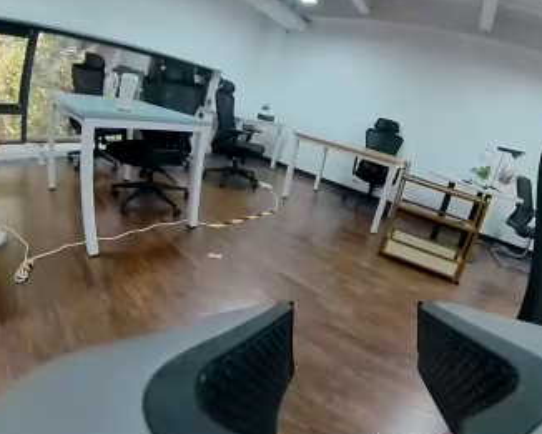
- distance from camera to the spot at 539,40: 135 centimeters
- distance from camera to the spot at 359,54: 299 centimeters
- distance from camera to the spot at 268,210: 244 centimeters
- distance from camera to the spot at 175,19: 287 centimeters
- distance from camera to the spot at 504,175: 166 centimeters
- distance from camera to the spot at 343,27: 305 centimeters
